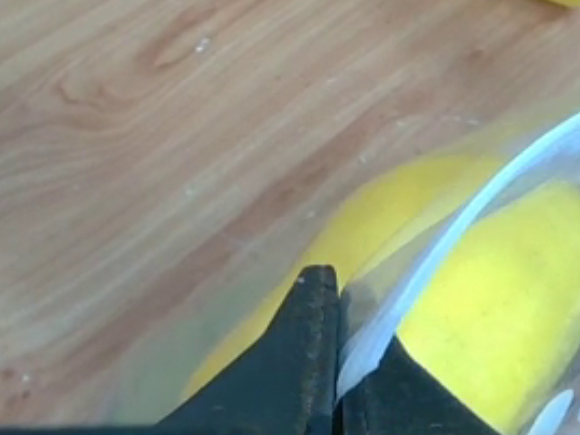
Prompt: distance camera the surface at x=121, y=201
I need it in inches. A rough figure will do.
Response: 15 in

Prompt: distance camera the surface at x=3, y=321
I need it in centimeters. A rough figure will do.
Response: 35 cm

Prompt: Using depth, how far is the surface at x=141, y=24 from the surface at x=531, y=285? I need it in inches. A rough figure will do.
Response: 11 in

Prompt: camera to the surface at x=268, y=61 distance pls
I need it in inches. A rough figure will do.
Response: 17 in

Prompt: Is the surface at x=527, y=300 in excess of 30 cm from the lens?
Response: no

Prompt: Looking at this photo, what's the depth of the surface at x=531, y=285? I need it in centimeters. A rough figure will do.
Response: 19 cm

